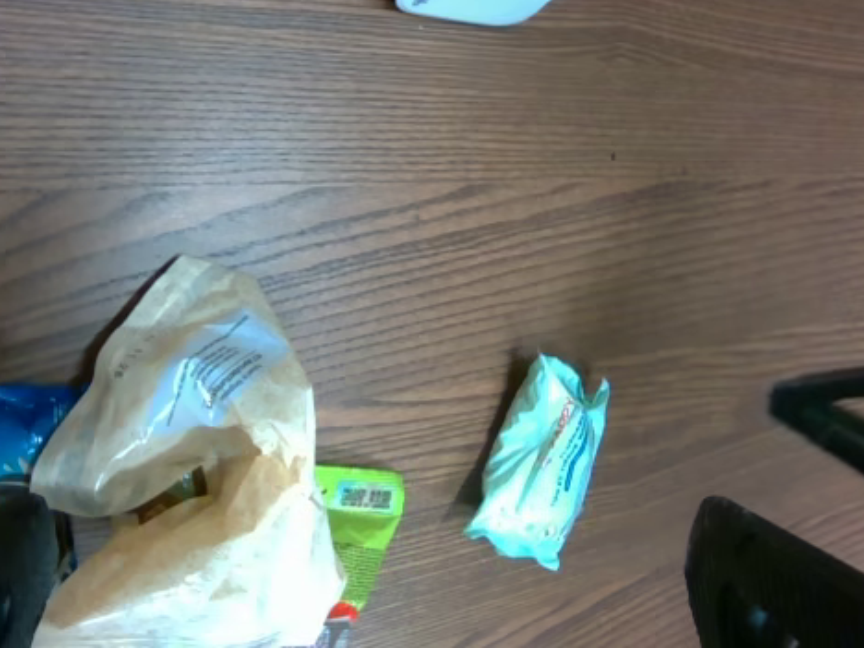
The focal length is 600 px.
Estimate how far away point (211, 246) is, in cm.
30.4
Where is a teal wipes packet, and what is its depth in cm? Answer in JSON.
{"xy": [538, 469], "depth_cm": 35.0}
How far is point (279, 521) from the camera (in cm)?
23.1
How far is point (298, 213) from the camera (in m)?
0.32
